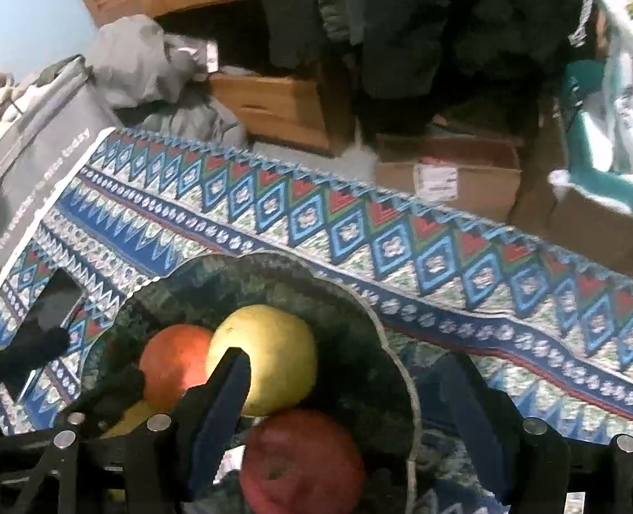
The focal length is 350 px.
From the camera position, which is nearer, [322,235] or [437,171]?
[322,235]

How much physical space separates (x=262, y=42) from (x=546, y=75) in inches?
26.39

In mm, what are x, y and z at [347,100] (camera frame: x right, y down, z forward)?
(66, -355, 724)

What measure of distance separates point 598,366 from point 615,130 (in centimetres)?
33.4

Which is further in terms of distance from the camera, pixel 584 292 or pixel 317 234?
pixel 317 234

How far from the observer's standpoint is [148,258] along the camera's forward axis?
31.0 cm

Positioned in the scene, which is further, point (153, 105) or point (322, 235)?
point (153, 105)

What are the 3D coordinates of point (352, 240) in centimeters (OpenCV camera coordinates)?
(2.7, -1.3, 25.8)

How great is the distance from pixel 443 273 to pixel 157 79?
0.672 metres

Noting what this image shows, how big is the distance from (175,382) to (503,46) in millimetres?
529

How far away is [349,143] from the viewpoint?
811mm

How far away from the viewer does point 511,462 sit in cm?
5.7

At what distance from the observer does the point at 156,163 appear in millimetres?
361

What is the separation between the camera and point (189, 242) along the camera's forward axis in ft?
0.990

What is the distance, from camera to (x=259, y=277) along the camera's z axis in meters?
0.229

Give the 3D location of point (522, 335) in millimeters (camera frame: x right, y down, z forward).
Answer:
(119, 45, 173)

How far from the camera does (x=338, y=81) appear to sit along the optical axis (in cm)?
67.0

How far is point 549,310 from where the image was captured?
0.176m

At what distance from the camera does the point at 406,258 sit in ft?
0.791

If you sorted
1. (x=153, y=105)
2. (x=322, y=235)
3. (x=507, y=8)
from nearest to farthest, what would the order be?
(x=322, y=235) < (x=507, y=8) < (x=153, y=105)

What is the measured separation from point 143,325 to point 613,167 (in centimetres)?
54.2

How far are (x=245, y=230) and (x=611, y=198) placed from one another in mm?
390

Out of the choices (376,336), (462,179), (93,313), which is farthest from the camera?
(462,179)
